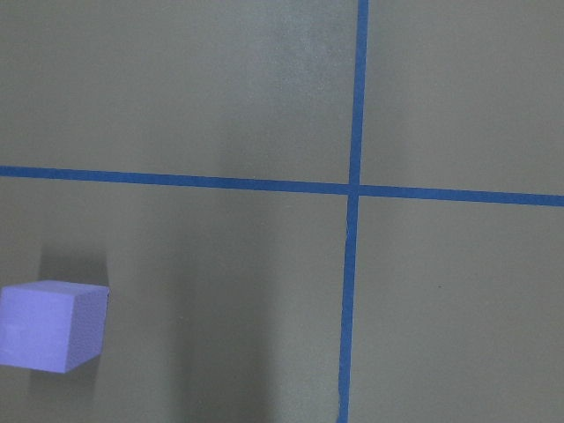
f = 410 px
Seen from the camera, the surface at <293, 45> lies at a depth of 38.8 cm.
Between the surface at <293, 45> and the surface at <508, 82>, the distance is 20.5 cm.
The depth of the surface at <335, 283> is 37.3 cm.
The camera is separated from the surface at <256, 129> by 38.4 cm.
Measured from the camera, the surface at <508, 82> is 37.9 cm away.
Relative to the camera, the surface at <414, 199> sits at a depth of 37.6 cm.
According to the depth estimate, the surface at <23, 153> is 38.9 cm from the camera.
